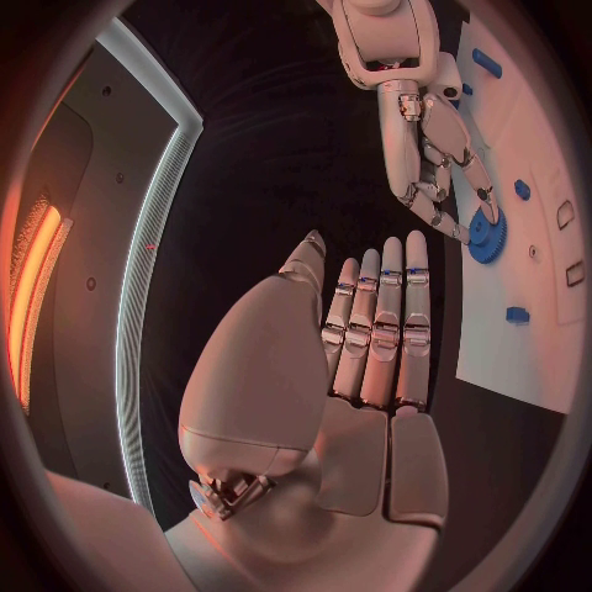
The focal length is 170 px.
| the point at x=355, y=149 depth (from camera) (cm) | 66 |
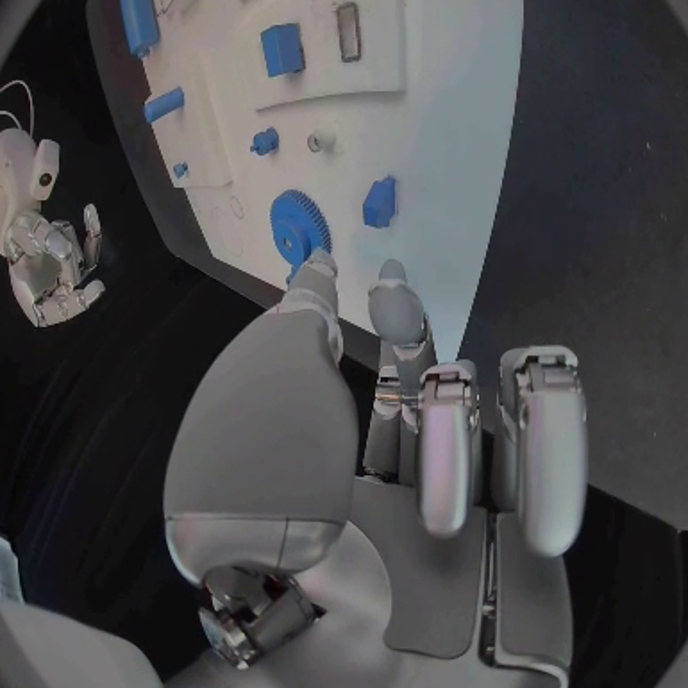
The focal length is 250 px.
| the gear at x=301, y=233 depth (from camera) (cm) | 18 |
